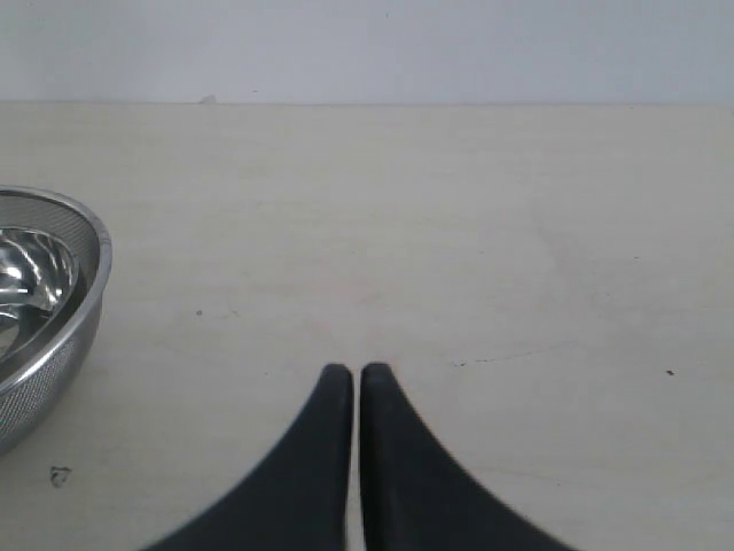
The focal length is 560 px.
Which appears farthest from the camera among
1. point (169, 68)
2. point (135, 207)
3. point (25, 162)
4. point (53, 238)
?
point (169, 68)

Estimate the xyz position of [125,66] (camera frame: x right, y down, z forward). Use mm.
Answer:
(-278, -215, 662)

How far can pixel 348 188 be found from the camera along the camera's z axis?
516mm

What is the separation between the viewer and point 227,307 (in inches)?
15.31

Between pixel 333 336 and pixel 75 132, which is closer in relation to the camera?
pixel 333 336

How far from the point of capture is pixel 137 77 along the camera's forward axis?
67.0 centimetres

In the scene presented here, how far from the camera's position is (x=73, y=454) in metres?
0.298

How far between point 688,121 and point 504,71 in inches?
8.07

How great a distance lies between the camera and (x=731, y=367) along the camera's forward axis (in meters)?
0.337

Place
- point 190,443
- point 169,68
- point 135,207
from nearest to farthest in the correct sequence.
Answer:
point 190,443
point 135,207
point 169,68

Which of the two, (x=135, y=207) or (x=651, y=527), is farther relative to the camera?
(x=135, y=207)

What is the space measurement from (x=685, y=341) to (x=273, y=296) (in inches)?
10.54

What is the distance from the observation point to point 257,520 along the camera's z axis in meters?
0.064

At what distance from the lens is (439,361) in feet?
1.130

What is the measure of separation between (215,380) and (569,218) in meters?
0.308

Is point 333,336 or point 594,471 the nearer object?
point 594,471

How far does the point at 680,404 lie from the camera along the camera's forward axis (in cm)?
31.6

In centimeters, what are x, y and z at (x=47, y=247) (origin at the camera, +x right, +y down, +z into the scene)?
(-19.2, -0.2, 34.5)

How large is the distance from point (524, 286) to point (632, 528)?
6.82 inches

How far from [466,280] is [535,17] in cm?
34.8

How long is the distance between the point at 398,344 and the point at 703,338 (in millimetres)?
191

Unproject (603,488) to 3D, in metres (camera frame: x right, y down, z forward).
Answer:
(0.116, 0.115, 0.277)

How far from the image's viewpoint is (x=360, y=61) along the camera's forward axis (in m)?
0.641
